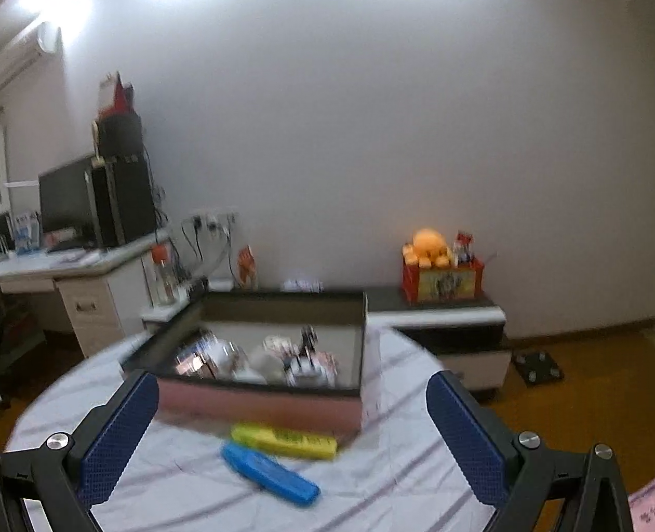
Guess how far the spot at (403, 499) is from the lens. [centimeters]

20.2

Find the distance between the spot at (402, 231) and the camera. [centimeters]

140.1

Would you say the spot at (378, 229) sits under 60 centimetres away from the camera? Return a boolean.

false

Determine the distance from the spot at (403, 499) to the spot at (94, 80). [centimeters]

205.2

Need depth of the spot at (94, 80) from the camera. [centimeters]

118.9

What's the z-distance of the spot at (179, 327) from the camera, in centimeters?

44.5

What's the depth of the spot at (390, 521) in this frame, in centimeters?

18.2

camera to the spot at (413, 188) distance pls
[centimeters]

134.3

